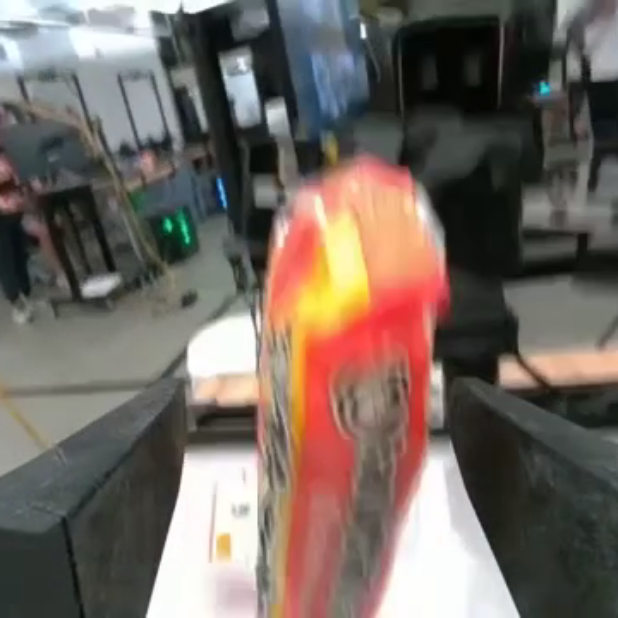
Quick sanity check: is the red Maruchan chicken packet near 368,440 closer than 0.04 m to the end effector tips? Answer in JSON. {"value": true}
